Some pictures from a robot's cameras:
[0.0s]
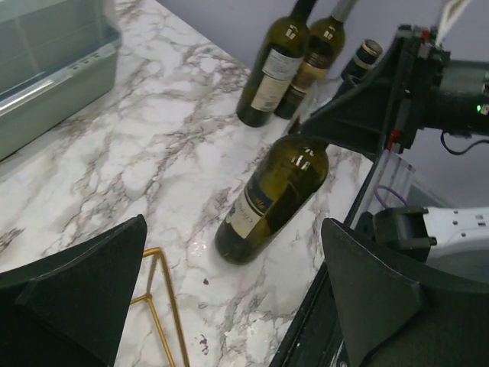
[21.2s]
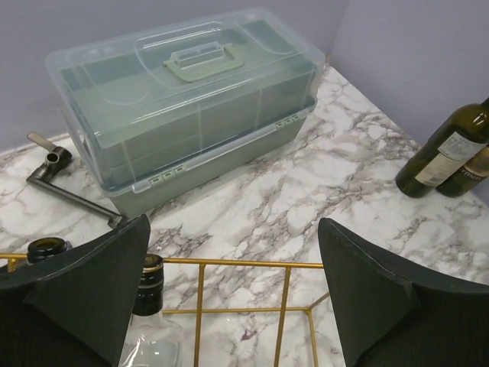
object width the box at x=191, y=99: 11 inches
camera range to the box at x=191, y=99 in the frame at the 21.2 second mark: 16 inches
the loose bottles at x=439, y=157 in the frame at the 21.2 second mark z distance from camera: 21 inches
